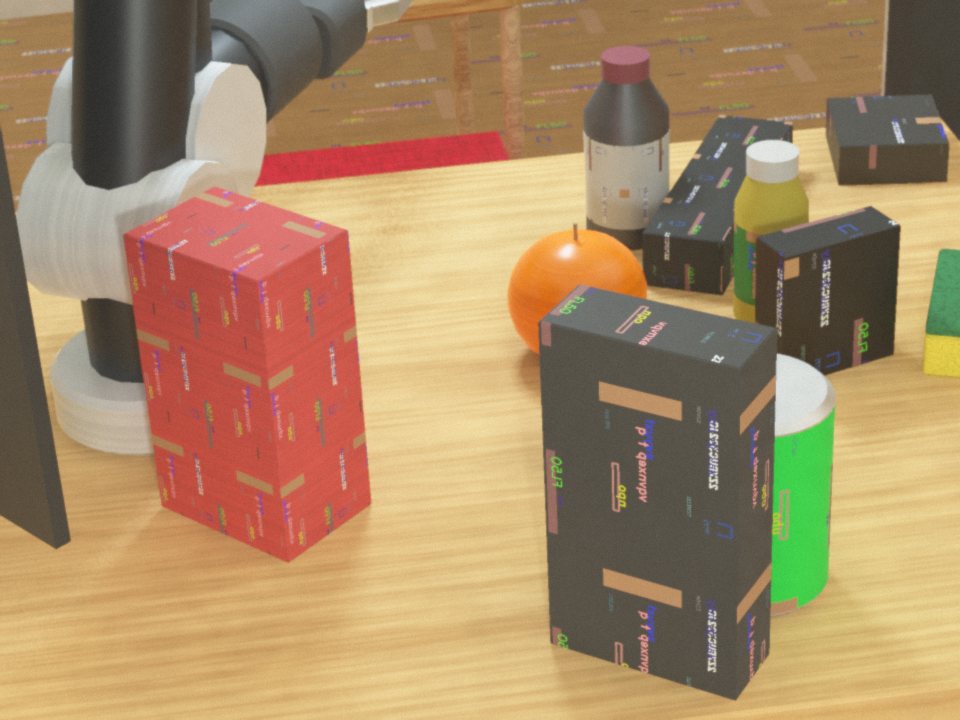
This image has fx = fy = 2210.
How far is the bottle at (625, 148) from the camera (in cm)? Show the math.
Actual span ≈ 5.3 cm
Endpoints: (584, 148), (669, 148)
Apparent span = 669 - 584 = 85 px
Distance from the camera = focal length * actual span / apparent span = 2210 * 5.3 / 85 = 137.8 cm
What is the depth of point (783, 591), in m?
1.049
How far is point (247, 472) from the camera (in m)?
1.106
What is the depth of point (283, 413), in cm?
108.0
